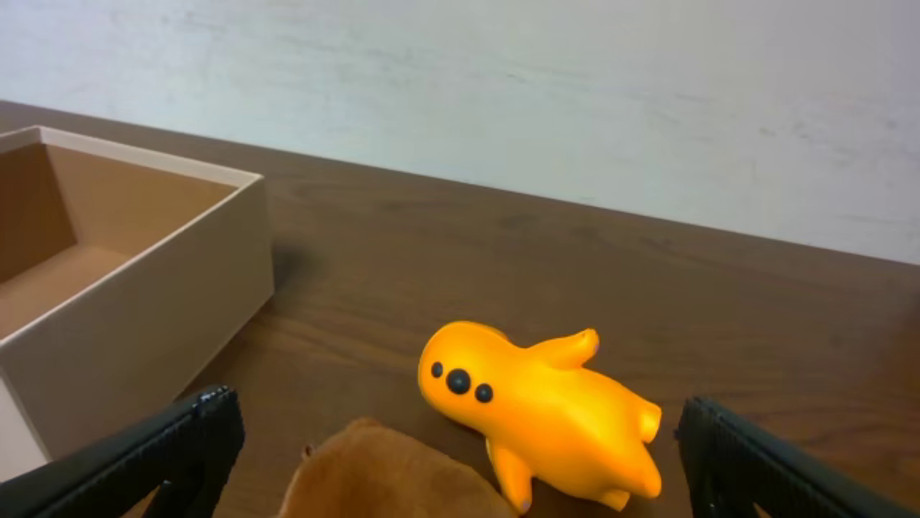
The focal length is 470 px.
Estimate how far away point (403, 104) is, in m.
0.578
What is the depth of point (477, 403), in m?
0.256
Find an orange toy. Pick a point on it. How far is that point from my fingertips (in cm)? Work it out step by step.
Where the fingertips would meet: pixel (454, 428), depth ≈ 9.5 cm
Orange toy: pixel (564, 422), depth ≈ 23.5 cm
Ahead = object depth - fingertip depth = 23.5 - 9.5 = 14.0 cm
Right of the fingertips ≈ 5.5 cm
Down from the fingertips ≈ 4.9 cm
Total distance = sqrt(ahead^2 + right^2 + down^2) = sqrt(14.0^2 + 5.5^2 + 4.9^2) = 15.8 cm
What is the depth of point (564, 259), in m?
0.488
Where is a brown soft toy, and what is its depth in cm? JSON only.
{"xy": [371, 475], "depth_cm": 19.5}
